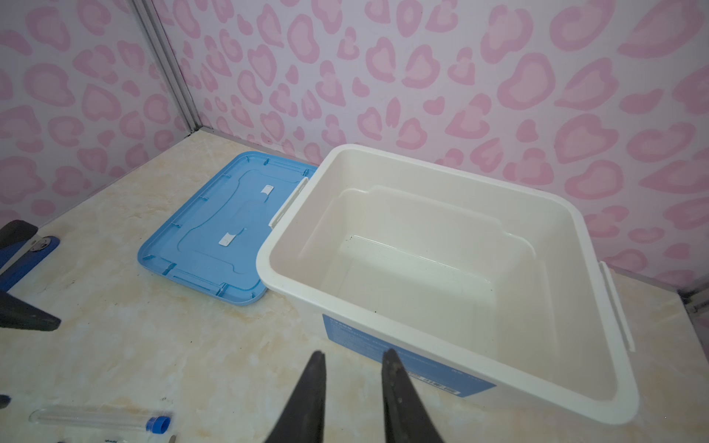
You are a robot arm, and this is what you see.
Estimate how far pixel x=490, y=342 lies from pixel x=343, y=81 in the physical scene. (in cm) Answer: Roughly 49.4cm.
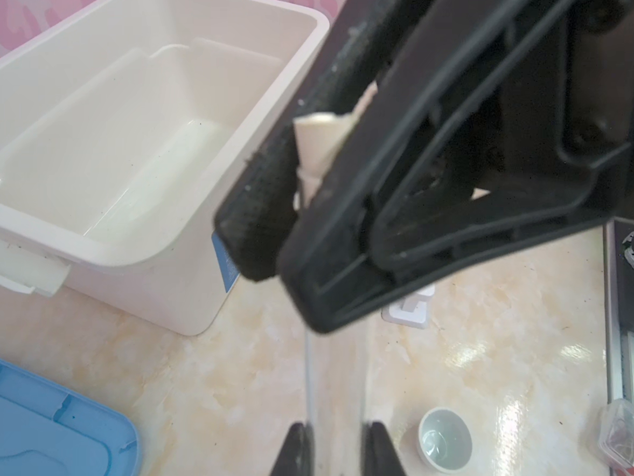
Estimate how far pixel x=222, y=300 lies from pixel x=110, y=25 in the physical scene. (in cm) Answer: Roughly 29.8cm.
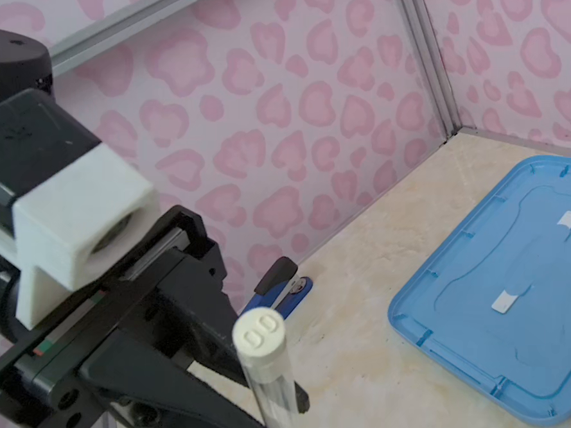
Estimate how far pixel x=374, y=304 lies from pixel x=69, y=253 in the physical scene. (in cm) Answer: Roughly 46.9cm.
